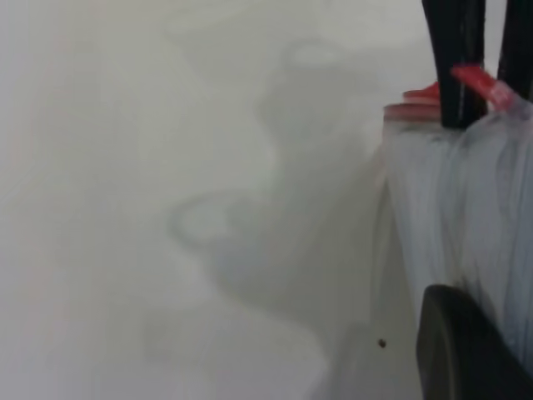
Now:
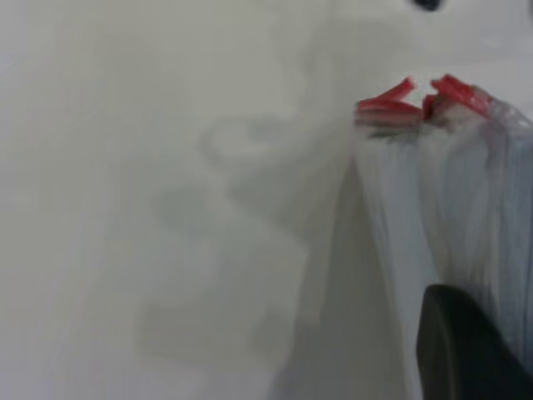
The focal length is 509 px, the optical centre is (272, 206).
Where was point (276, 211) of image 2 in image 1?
[258, 277]
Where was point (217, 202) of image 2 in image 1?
[196, 274]
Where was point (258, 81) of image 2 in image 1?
[229, 136]
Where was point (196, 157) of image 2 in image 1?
[170, 227]
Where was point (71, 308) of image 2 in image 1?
out of view
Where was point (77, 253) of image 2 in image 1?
[51, 348]
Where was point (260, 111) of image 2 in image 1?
[233, 169]
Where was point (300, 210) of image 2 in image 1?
[282, 274]
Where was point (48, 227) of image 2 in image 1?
[20, 321]
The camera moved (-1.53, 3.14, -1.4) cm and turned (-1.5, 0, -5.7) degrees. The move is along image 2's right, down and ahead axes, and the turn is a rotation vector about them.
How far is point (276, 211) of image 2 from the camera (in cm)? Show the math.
In image 1: (258, 277)
Lens distortion: small
With the camera's turn undone = (258, 277) rotated by (1.5, 0, 5.7) degrees = (252, 262)
Disparity in y = 262 - 211 = 51 px
Pixels from centre = 262 - 206 = 56 px
Depth = (focal length * move down - pixels from centre * move ahead) / disparity = (509 * 3.14 - 56 * (-1.4)) / 51 = (1598.26 - (-78.4)) / 51 = 1676.66 / 51 = 32.9 cm
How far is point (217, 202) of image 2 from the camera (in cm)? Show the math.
In image 1: (196, 274)
Lens distortion: small
With the camera's turn undone = (196, 274) rotated by (1.5, 0, 5.7) degrees = (191, 253)
Disparity in y = 253 - 202 = 51 px
Pixels from centre = 253 - 206 = 47 px
Depth = (focal length * move down - pixels from centre * move ahead) / disparity = (509 * 3.14 - 47 * (-1.4)) / 51 = (1598.26 - (-65.8)) / 51 = 1664.06 / 51 = 32.6 cm
